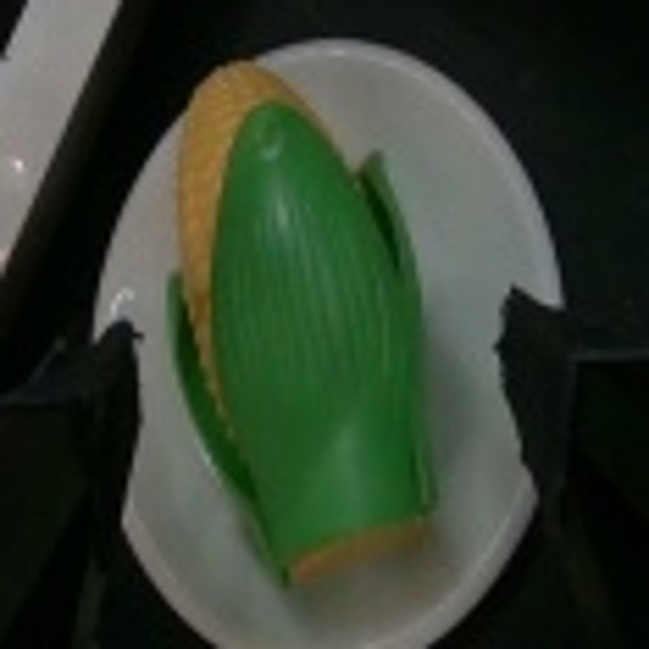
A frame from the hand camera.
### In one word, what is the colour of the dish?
White

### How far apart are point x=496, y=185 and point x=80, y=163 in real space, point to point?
92 millimetres.

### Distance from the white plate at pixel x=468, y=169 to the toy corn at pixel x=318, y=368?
56 millimetres.

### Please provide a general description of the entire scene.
A toy ear of corn with a husk rests on a pale oval dish set against a dark surface. The dark jaws of a gripper are visible on the left and right sides. Part of a pale object appears in the upper left corner.

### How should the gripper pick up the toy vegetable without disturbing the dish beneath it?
It should close gently around the sides of the toy and lift it straight up.

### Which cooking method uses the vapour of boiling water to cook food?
Steaming

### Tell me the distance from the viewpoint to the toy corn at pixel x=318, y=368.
148 millimetres.

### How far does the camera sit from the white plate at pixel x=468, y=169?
183 millimetres.

